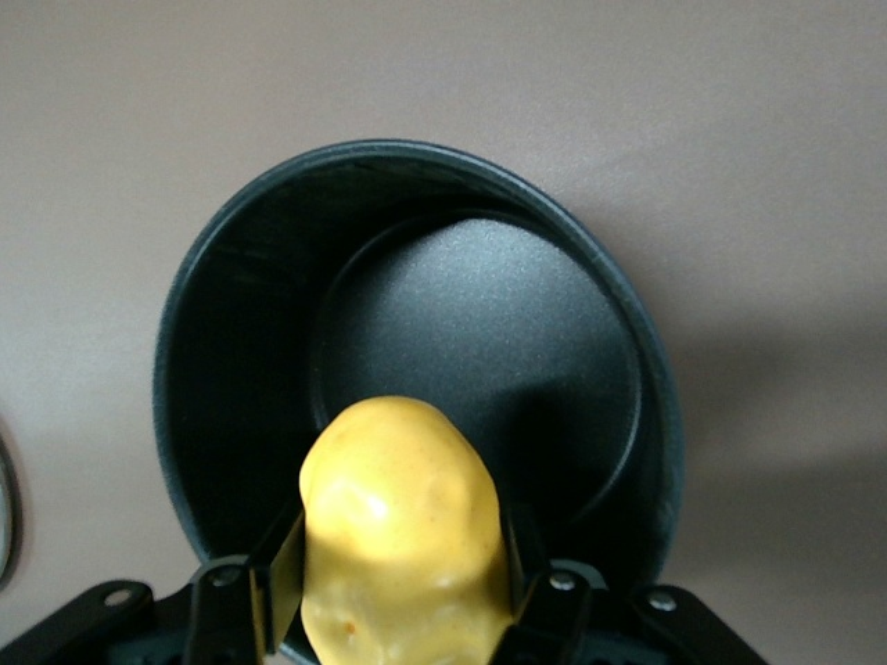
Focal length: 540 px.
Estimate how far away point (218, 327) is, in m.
0.197
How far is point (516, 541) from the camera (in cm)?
13.3
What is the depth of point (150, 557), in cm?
32.2
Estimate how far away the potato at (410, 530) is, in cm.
13.9
